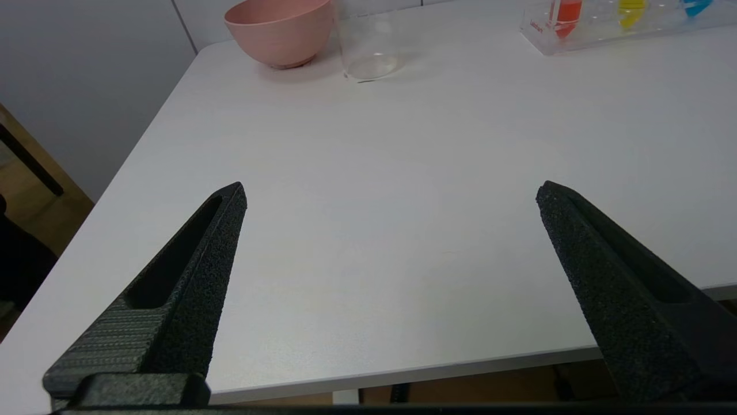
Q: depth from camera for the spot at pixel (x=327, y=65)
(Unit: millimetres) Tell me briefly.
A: Approximately 491 mm.
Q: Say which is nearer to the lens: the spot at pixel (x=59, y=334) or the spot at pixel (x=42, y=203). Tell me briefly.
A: The spot at pixel (x=59, y=334).
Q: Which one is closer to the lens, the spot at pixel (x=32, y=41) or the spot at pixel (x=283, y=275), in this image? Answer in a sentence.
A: I'd say the spot at pixel (x=283, y=275).
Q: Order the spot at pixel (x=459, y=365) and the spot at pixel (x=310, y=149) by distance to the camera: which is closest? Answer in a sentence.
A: The spot at pixel (x=459, y=365) is the nearer one.
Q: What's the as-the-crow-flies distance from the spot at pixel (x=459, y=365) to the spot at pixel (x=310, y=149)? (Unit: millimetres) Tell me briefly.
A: Approximately 242 mm.
